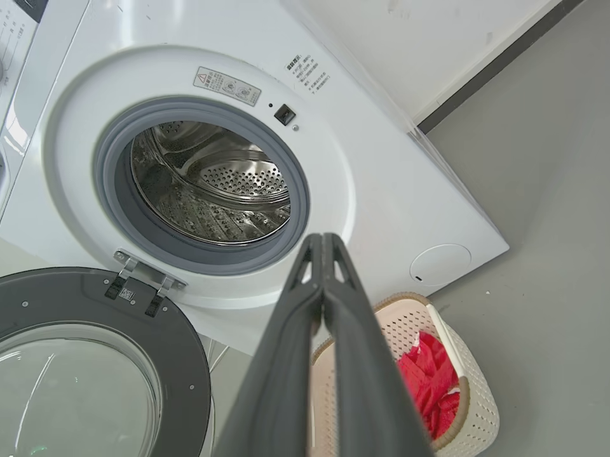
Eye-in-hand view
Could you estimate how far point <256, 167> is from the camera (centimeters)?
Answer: About 90.5 cm from the camera.
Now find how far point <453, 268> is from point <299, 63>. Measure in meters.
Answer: It comes to 0.454 m.
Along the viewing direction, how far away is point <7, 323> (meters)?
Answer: Point <7, 323> sits about 0.468 m away.
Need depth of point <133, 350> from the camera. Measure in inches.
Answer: I'd say 21.7 in.
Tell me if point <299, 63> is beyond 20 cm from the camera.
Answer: Yes.
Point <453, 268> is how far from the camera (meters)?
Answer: It's about 0.590 m away.
